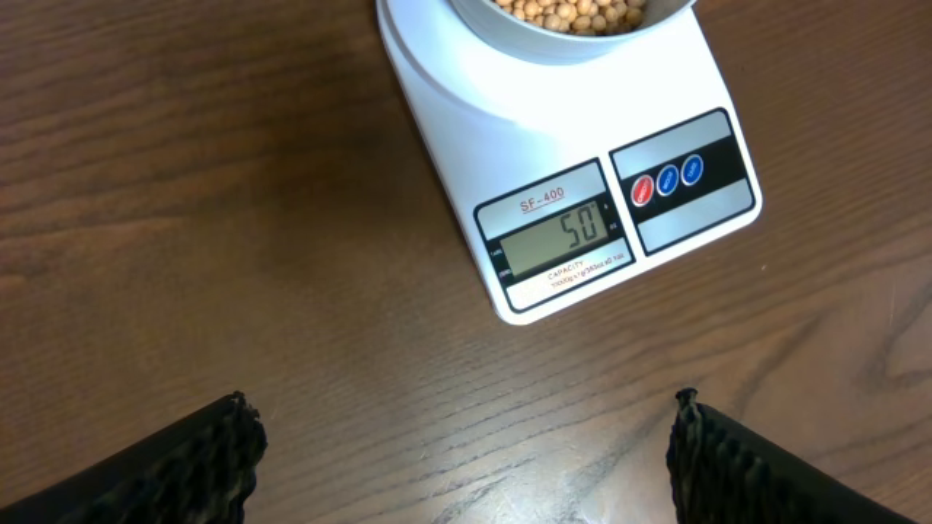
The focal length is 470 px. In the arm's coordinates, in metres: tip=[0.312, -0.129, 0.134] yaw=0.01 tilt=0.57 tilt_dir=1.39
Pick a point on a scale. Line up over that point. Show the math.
Scale: at (590, 155)
Where the gripper would land: (433, 358)
Gap right in the image ≈ 0.073 m
Gap up in the image ≈ 0.098 m
Image right, in the arm's axes = (cos(yaw), sin(yaw)) = (cos(0.01), sin(0.01)) = (1.000, 0.010)
Image up, in the arm's axes = (-sin(yaw), cos(yaw)) = (-0.010, 1.000)
Move = gap right × image right + gap up × image up = 0.073 × (1.000, 0.010) + 0.098 × (-0.010, 1.000) = (0.072, 0.099) m
Target = tip + move = (0.312, -0.129) + (0.072, 0.099) = (0.384, -0.030) m
Length of the move = √(0.072² + 0.099²) = 0.122 m
Lined up before moving (within 0.02 m)? 0.122 ≥ 0.02, so no
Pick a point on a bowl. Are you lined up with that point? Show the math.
Bowl: at (542, 45)
Where the gripper would land: (433, 358)
Gap right in the image ≈ 0.034 m
Gap up in the image ≈ 0.120 m
Image right, in the arm's axes = (cos(yaw), sin(yaw)) = (cos(0.01), sin(0.01)) = (1.000, 0.010)
Image up, in the arm's axes = (-sin(yaw), cos(yaw)) = (-0.010, 1.000)
Move = gap right × image right + gap up × image up = 0.034 × (1.000, 0.010) + 0.120 × (-0.010, 1.000) = (0.033, 0.120) m
Target = tip + move = (0.312, -0.129) + (0.033, 0.120) = (0.345, -0.009) m
Length of the move = √(0.033² + 0.120²) = 0.124 m
Lined up (within 0.02 m)? 0.124 ≥ 0.02, so no
